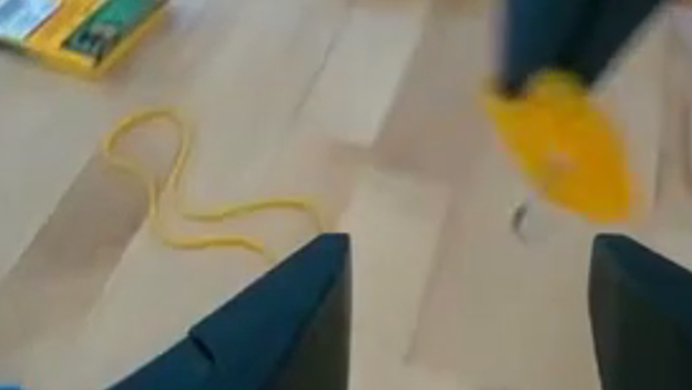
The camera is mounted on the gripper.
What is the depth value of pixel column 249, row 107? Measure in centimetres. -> It's roughly 45.1 cm from the lens.
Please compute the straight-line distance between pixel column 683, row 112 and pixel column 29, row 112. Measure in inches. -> The distance is about 14.0 in.
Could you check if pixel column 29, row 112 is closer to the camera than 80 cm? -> Yes
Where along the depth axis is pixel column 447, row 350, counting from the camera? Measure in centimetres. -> Roughly 34.4 cm from the viewpoint.
